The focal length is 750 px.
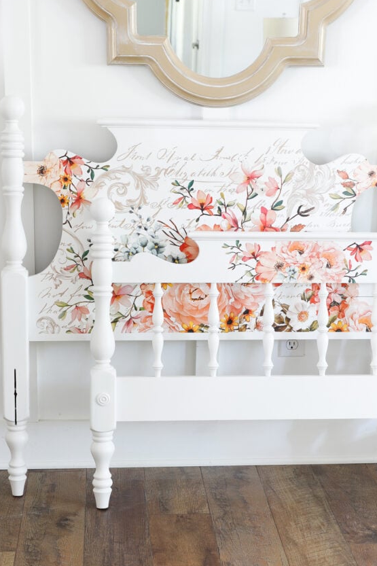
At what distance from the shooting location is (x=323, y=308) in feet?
6.37

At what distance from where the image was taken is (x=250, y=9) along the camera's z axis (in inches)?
79.3

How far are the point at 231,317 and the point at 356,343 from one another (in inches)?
15.8

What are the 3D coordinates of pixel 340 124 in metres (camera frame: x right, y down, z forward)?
(0.43, -0.44, 2.11)

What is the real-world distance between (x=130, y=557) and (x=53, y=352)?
656 mm

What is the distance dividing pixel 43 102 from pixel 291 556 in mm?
1310

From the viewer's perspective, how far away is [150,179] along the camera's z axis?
2.03 m

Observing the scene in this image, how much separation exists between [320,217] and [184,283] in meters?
0.43

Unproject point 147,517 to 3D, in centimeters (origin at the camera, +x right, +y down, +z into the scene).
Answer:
(-10, 59, 190)

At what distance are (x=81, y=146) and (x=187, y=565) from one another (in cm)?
111

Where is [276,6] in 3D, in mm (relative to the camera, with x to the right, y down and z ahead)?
(234, -737, 2014)

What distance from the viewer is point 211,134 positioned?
6.65 ft

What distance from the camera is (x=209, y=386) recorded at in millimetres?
1895

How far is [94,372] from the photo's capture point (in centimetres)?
185

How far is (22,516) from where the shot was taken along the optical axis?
1.90m

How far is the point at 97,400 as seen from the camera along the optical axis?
1862mm

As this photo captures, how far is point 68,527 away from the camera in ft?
6.06

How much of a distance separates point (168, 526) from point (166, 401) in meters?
0.31
